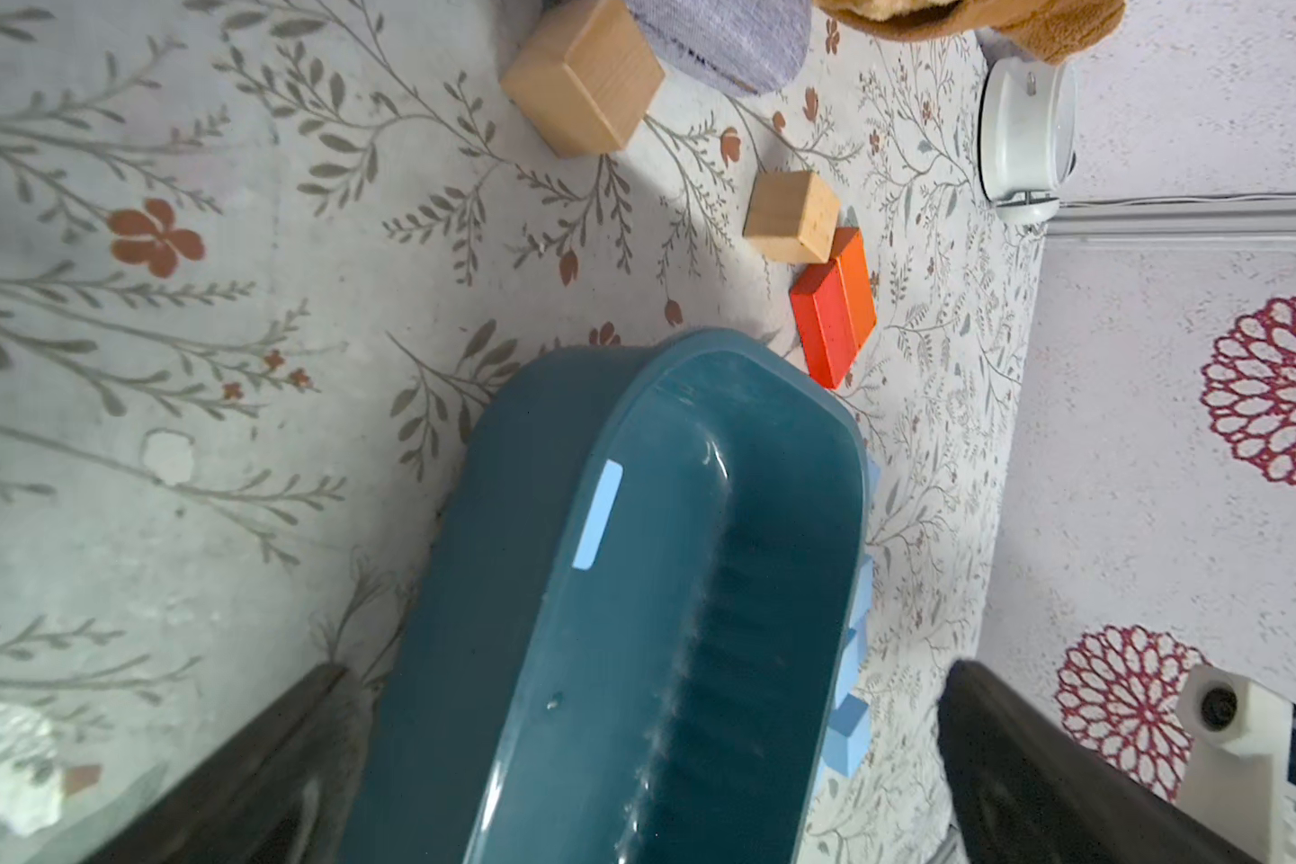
The tan cube located at x=583, y=77 is roughly 3.9cm across.
The tan cube located at x=583, y=77 is at a depth of 16.2cm.
Measured from the camera, the teal tray located at x=601, y=722 is 21.8cm away.
